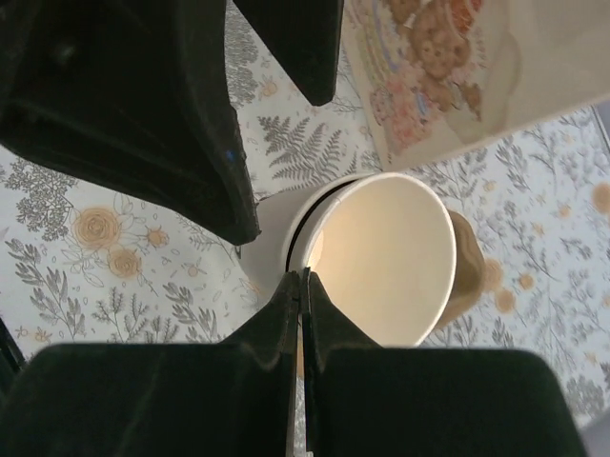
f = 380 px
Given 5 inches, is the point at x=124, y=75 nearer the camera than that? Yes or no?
yes
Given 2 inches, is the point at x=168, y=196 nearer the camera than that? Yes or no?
no
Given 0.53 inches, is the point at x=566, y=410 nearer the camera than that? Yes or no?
no
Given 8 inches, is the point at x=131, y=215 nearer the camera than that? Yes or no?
no
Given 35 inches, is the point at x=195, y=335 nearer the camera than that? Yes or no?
yes
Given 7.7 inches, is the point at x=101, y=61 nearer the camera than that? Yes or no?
yes
